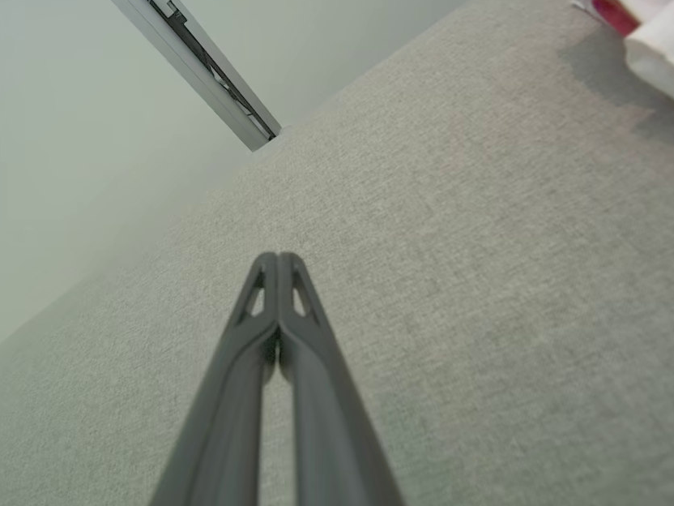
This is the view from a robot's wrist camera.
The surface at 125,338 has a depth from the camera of 11 inches.
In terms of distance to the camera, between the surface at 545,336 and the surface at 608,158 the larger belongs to the surface at 608,158.
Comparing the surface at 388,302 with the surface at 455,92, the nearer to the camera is the surface at 388,302.
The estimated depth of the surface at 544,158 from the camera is 7 inches.
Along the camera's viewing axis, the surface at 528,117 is 8 inches out.
